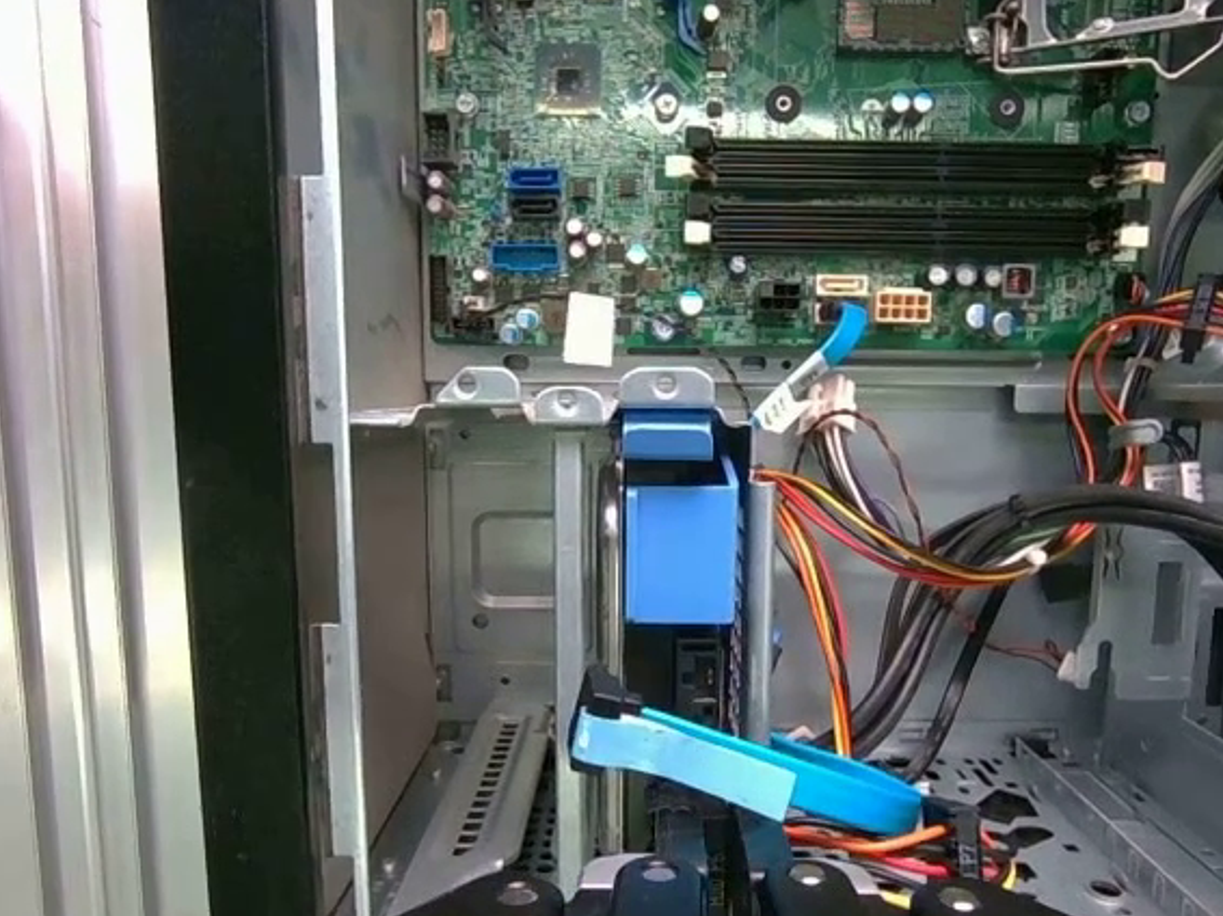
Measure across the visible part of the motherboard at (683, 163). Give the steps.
True span ≈ 24.6 cm
Edge pixels: (420, 162), (1157, 165)
Span in pixels = √((1157 - 420)² + (165 - 162)²) = 737 px
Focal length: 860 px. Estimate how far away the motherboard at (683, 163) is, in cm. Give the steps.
Depth = focal length × true span / span in pixels = 860 × 24.6 / 737 = 28.7 cm
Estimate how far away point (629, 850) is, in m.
0.18
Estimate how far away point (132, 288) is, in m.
0.32
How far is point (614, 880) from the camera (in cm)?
11.5
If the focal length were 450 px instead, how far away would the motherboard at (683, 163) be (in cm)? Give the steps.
Depth = focal length × true span / span in pixels = 450 × 24.6 / 737 = 15.0 cm
